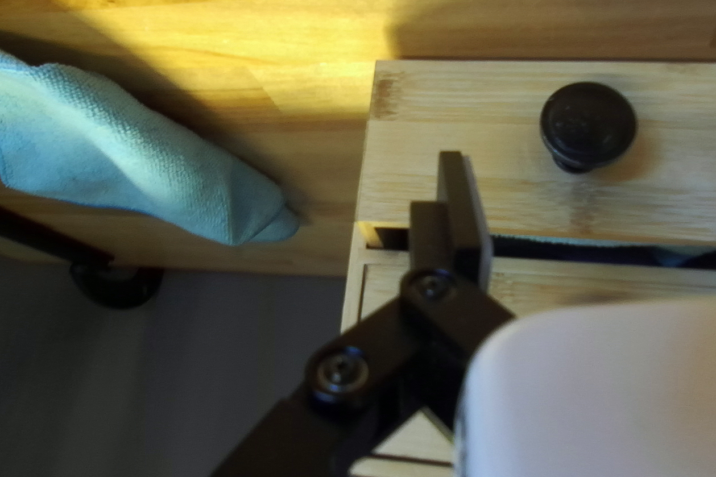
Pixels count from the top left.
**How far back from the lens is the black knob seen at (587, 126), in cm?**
Around 19.4cm.

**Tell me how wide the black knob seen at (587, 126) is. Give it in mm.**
Around 31mm.

